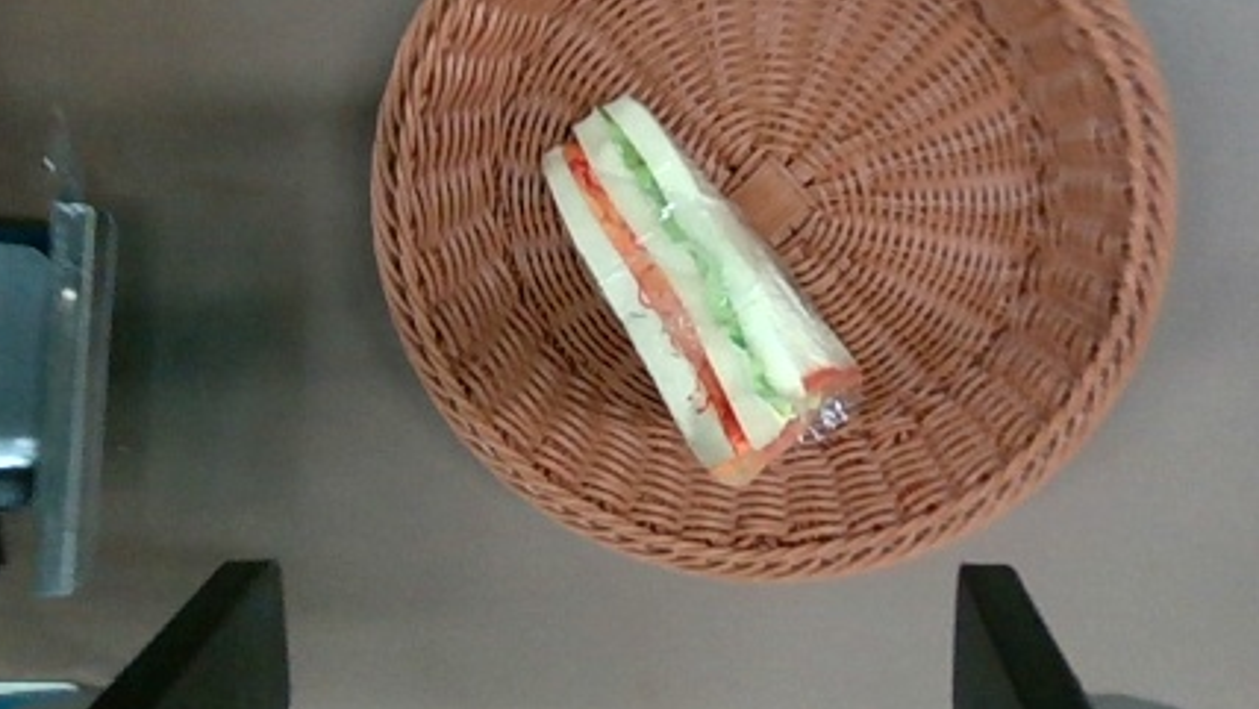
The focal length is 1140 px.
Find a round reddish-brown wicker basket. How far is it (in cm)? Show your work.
Pixel: (860, 22)
Opposite edges: (375, 192), (1172, 192)
Apparent size = 1172 − 375 = 797 px
Actual size ≈ 29.2 cm
Depth = focal length × actual size / apparent size = 1140 × 29.2 / 797 = 41.8 cm
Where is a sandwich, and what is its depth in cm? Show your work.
Pixel: (754, 378)
Opposite edges: (627, 330), (759, 242)
Apparent size = √((759 − 627)² + (330 − 242)²) = 159 px
Actual size ≈ 5.6 cm
Depth = focal length × actual size / apparent size = 1140 × 5.6 / 159 = 40.2 cm
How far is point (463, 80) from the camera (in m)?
0.430
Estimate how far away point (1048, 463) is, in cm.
43.7
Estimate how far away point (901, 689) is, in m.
0.531
